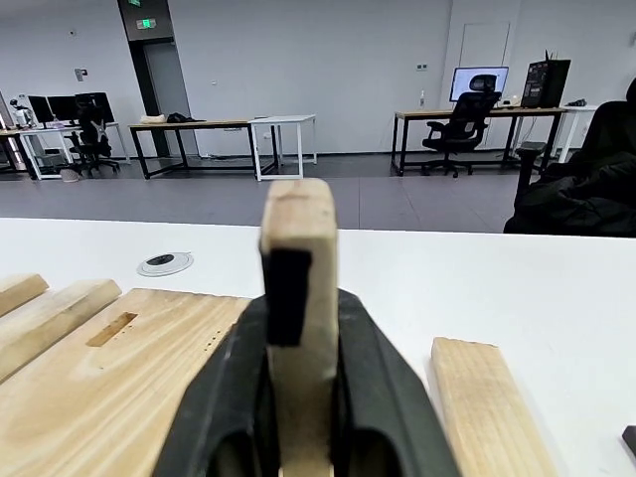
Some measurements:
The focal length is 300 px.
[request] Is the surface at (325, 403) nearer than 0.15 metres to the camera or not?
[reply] Yes
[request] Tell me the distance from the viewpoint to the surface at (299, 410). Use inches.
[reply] 2.5
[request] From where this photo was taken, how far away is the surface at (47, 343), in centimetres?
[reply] 16.6
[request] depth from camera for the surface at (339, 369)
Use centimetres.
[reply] 6.1
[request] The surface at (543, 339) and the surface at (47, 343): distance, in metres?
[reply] 0.290
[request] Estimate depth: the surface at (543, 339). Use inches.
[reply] 7.3
